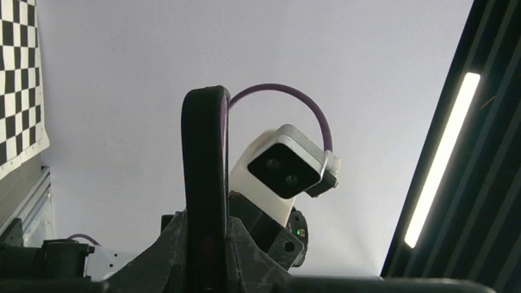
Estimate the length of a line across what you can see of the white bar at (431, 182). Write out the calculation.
Physical size ≈ 120.9 cm
Opposite edges: (408, 245), (474, 73)
Size in the image = sqrt((474 - 408)^2 + (245 - 73)^2) = 184 px
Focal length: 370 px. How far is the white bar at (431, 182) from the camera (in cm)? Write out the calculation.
Distance from the camera = focal length * physical size / size in the image = 370 * 120.9 / 184 = 243.1 cm
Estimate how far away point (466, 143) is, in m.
2.26
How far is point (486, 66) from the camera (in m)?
2.10
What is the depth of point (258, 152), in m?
0.26
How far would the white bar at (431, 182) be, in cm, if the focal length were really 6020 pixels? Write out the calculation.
Distance from the camera = focal length * physical size / size in the image = 6020 * 120.9 / 184 = 3955.5 cm
